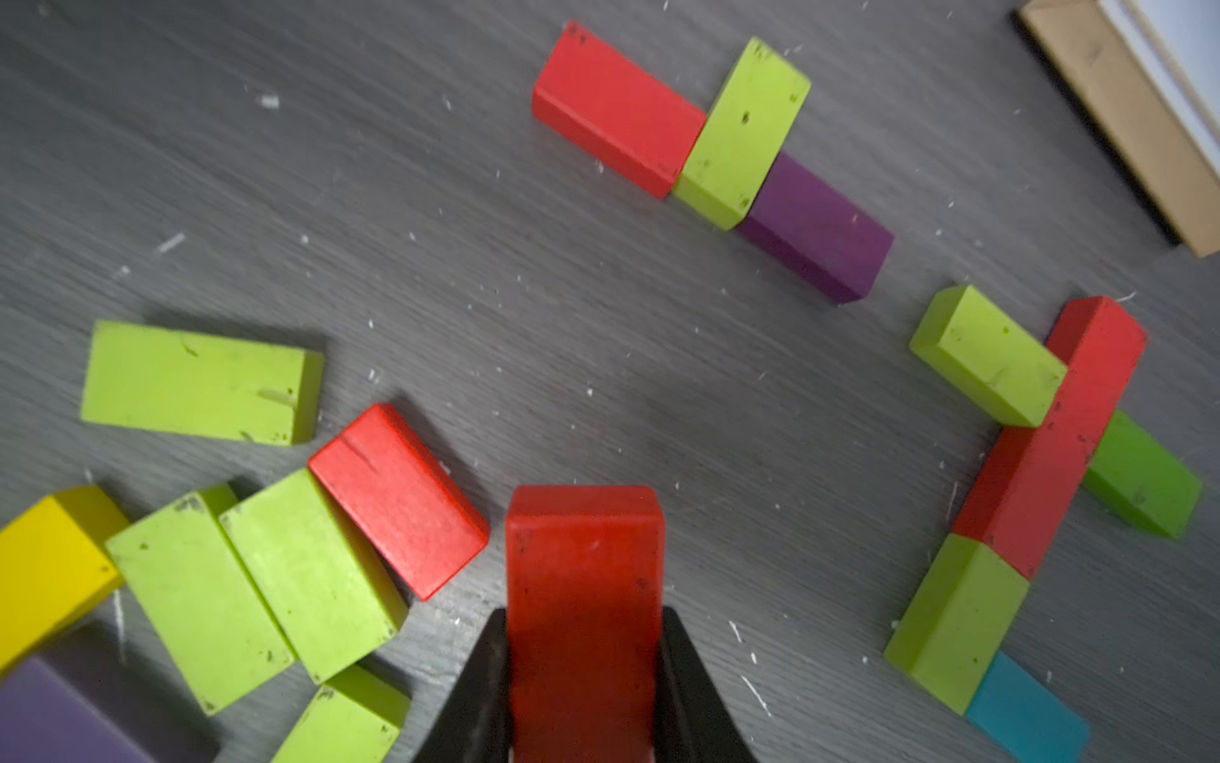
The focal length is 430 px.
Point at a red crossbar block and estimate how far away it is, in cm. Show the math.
Location: (586, 536)
Edge pixels: (507, 624), (661, 624)
Size in the image = 661 - 507 = 154 px
True size: about 2.9 cm
Depth = focal length * true size / size in the image = 430 * 2.9 / 154 = 8.1 cm
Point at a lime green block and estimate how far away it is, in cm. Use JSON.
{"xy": [175, 383], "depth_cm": 13.2}
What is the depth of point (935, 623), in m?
0.168
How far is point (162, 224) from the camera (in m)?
0.145
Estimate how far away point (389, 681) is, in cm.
15.0
